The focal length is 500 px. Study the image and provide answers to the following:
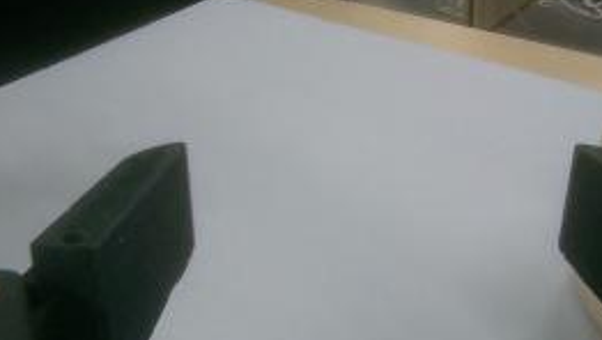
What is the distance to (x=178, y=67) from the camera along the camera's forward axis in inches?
20.00

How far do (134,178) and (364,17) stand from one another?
0.547 metres

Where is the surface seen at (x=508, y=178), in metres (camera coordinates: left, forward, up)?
(-0.136, 0.319, -0.005)

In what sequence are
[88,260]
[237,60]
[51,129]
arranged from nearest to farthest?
[88,260]
[51,129]
[237,60]

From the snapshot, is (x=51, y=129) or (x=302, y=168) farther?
(x=51, y=129)

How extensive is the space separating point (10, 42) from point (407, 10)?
1546 mm

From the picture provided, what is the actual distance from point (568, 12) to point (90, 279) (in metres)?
2.219

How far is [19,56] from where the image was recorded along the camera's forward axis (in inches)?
41.03

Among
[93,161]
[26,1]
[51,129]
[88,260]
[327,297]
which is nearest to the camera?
[88,260]

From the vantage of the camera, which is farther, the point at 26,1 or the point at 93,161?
the point at 26,1

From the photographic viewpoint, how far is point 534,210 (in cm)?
29.6

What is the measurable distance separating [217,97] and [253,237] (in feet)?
0.589

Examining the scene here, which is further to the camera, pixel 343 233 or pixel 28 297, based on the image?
pixel 343 233

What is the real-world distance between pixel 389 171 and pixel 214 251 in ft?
0.416

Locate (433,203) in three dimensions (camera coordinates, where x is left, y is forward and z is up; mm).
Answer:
(-84, 313, -21)

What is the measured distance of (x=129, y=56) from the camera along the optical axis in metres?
0.546

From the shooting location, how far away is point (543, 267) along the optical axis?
264 mm

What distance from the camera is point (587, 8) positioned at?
74.76 inches

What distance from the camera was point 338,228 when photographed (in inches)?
12.17

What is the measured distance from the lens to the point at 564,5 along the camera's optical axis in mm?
1937

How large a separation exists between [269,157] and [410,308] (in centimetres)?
16.1

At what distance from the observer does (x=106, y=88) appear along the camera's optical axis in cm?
49.4

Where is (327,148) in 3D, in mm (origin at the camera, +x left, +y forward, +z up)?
(-20, 372, 17)
